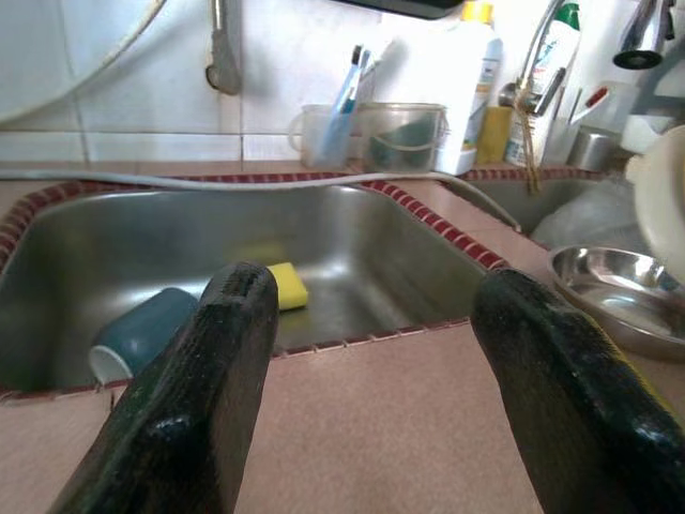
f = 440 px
Question: In the actual world, the point at x=350, y=290 is how far from the steel bowl @ x=610, y=290, in centimetres?
Answer: Around 31.9 cm.

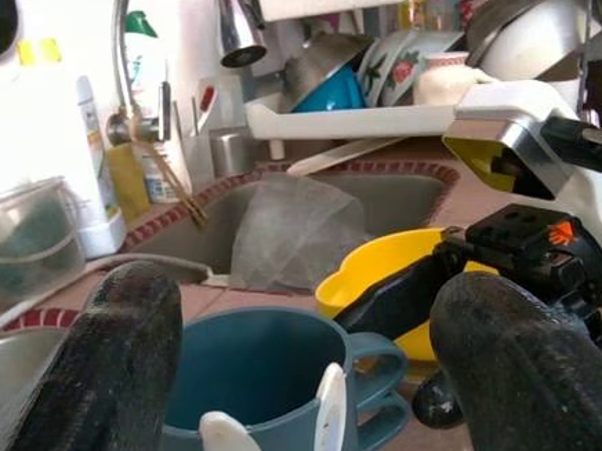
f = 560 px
Question: In the actual world, the point at x=394, y=155 is how far from the point at x=203, y=229, in centimetres?
Answer: Around 30.9 cm.

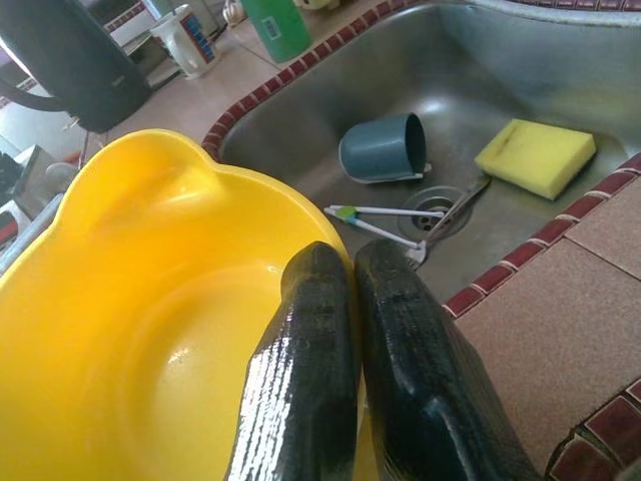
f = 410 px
Question: In the actual world, the point at x=475, y=336 is how far from the point at x=196, y=392, in centimetres?
Answer: Around 12.0 cm.

